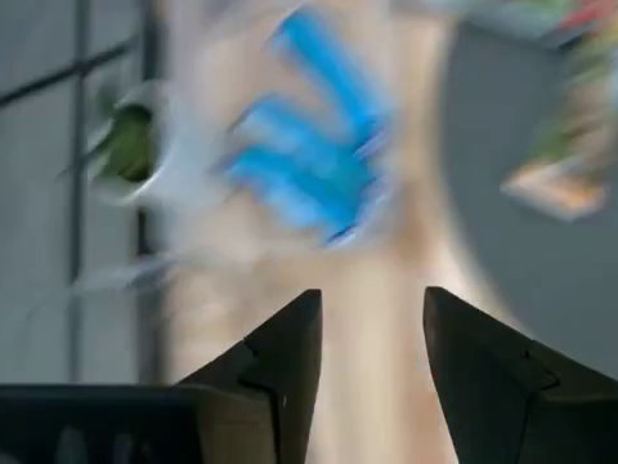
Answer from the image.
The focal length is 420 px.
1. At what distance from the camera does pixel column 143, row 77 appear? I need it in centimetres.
39.4 cm
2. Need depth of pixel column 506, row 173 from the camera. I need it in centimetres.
24.1 cm
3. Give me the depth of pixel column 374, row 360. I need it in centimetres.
27.2 cm
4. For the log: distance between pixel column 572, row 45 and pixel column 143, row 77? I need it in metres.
0.347 m
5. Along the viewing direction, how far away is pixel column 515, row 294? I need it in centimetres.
23.2 cm
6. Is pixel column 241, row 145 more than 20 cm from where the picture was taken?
yes
